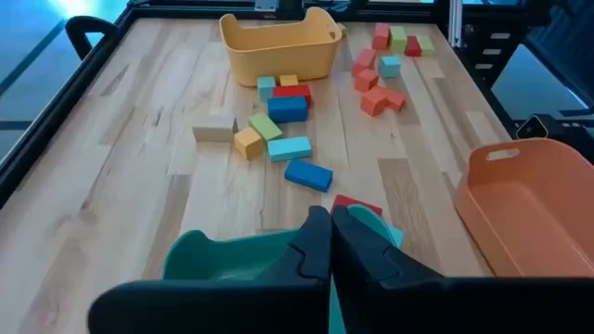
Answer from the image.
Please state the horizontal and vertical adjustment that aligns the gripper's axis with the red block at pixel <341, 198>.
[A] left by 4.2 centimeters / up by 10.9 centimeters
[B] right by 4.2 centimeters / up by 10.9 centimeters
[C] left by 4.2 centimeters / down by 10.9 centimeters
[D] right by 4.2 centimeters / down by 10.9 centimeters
D

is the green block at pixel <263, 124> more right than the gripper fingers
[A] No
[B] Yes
A

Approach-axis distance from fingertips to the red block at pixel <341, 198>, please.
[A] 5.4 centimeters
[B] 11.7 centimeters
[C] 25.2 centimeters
C

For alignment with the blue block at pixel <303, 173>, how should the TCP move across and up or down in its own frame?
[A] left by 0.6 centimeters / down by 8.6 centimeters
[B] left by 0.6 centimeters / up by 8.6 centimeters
A

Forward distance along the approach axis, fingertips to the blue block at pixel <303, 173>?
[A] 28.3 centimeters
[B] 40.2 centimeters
A

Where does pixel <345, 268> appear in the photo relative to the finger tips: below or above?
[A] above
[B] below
B

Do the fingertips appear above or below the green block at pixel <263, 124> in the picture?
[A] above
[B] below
B

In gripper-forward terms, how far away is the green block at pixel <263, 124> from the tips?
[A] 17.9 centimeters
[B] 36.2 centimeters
B

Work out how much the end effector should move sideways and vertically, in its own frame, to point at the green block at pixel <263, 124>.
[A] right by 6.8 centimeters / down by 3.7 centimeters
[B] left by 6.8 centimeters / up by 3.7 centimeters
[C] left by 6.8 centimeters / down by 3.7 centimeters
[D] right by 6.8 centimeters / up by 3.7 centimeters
C

